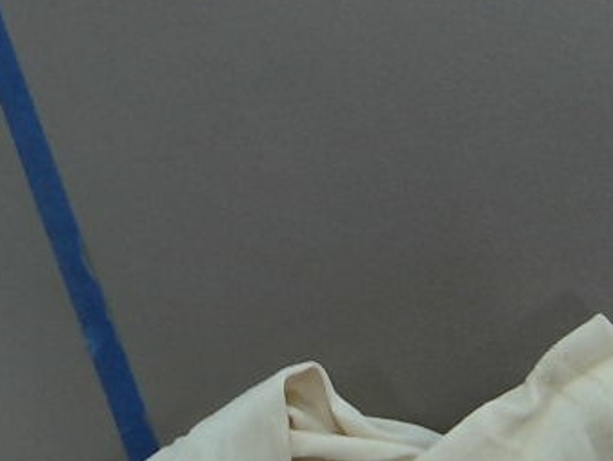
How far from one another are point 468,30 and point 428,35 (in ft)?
0.04

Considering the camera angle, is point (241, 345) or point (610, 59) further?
point (241, 345)

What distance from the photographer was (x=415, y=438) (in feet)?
0.70

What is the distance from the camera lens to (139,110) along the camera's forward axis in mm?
241

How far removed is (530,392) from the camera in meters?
0.21

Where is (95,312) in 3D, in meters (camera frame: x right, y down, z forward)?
(-0.061, 0.023, 0.244)

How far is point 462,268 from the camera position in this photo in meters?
0.22

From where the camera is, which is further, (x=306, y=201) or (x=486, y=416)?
(x=306, y=201)

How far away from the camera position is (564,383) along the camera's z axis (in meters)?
0.20

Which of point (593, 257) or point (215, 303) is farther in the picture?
point (215, 303)

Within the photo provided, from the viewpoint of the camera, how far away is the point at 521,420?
20.6 cm

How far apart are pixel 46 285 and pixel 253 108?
81 mm

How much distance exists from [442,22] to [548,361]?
91 mm

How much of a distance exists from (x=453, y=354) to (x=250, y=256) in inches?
2.37

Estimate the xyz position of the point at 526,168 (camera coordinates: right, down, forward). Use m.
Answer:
(0.057, -0.016, 0.219)

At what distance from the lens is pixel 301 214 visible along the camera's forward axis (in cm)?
23.1

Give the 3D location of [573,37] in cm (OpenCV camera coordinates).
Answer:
(6.9, -5.0, 21.6)

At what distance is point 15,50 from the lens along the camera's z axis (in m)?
0.25

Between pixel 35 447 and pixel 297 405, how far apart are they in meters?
0.08

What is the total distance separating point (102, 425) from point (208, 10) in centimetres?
12.2

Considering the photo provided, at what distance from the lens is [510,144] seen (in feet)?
0.72
